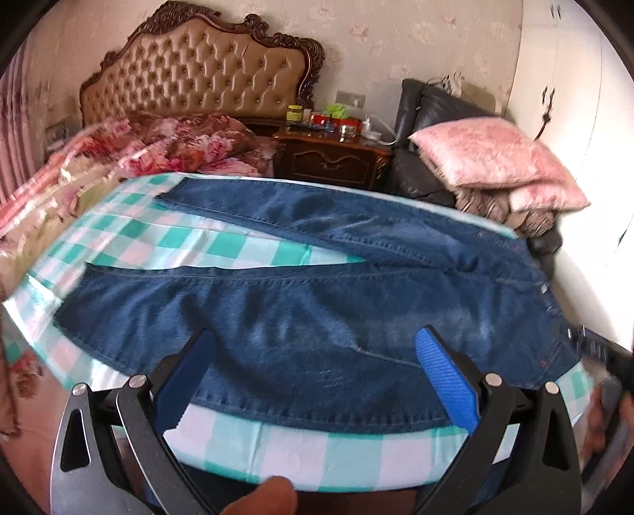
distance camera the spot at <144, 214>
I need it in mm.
Somewhere near 451 millimeters.

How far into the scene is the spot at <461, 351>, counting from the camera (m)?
That's 0.280 meters.

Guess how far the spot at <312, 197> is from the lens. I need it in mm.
Its depth is about 539 millimeters.

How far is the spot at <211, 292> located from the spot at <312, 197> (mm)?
That's roughly 319 millimeters.

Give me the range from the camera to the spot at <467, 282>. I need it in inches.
Depth: 14.6 inches.

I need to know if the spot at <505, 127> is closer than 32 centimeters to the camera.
No.

